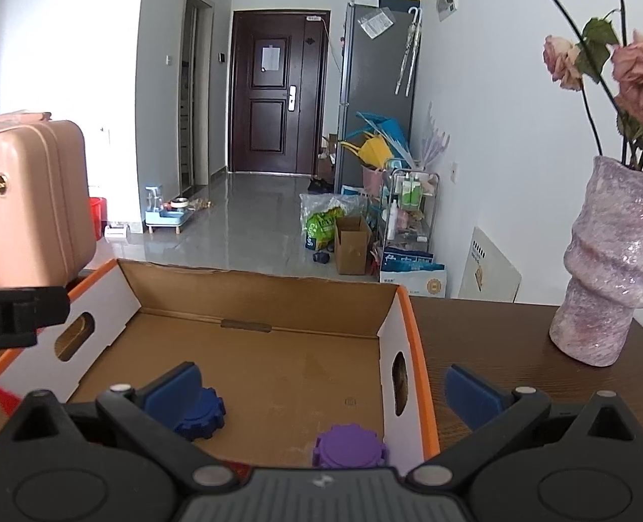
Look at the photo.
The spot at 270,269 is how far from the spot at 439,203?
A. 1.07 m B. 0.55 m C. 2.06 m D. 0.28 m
A
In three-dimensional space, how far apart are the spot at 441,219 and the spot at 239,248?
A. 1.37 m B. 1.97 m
A
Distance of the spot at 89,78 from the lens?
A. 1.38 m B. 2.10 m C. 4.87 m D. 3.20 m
B
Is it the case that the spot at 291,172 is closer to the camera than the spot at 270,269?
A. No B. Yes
A
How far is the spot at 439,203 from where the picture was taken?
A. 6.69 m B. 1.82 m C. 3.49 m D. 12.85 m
B
